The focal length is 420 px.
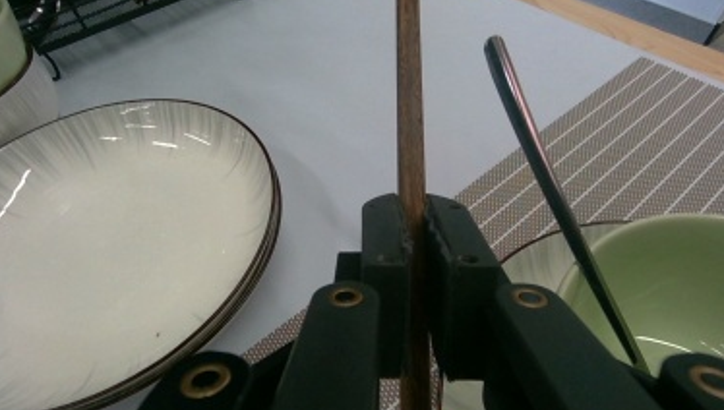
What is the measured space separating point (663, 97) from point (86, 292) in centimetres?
38.4

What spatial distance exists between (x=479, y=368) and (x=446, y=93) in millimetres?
263

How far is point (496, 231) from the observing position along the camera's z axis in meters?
0.233

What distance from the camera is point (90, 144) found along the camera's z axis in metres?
0.260

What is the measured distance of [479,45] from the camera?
13.73 inches

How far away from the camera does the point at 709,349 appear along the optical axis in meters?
0.163

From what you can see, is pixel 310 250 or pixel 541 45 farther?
pixel 541 45

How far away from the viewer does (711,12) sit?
52.93 inches

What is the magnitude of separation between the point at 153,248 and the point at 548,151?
243 millimetres

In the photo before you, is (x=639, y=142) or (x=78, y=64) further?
(x=78, y=64)

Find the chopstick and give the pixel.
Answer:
[411, 120]

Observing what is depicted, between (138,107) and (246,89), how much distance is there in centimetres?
8.8

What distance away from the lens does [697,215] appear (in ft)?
0.470

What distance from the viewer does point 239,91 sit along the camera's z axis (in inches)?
12.92

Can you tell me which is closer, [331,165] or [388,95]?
[331,165]

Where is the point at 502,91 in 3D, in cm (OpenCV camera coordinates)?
(4.3, -3.5, 12.7)

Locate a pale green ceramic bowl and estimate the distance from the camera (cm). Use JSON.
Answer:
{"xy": [701, 287], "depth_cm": 15.5}

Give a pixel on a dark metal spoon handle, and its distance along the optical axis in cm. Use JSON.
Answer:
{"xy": [531, 138], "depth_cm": 12.7}

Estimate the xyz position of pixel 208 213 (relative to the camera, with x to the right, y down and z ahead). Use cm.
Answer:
(-8.6, 0.5, 23.8)

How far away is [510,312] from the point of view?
0.067 meters
